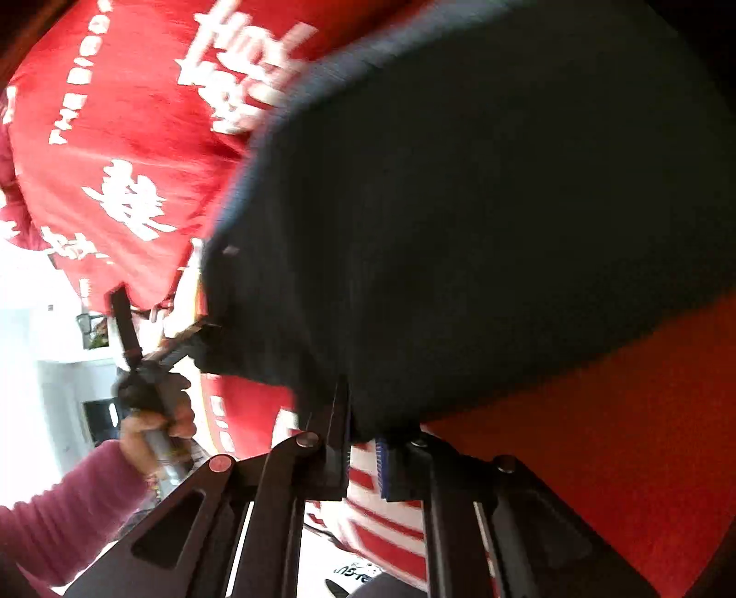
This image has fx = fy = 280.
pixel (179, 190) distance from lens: 303 millimeters.
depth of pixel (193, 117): 210 millimeters.
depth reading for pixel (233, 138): 237 millimeters.
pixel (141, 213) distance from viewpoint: 339 millimeters.
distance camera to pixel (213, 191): 312 millimeters.
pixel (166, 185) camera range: 293 millimeters.
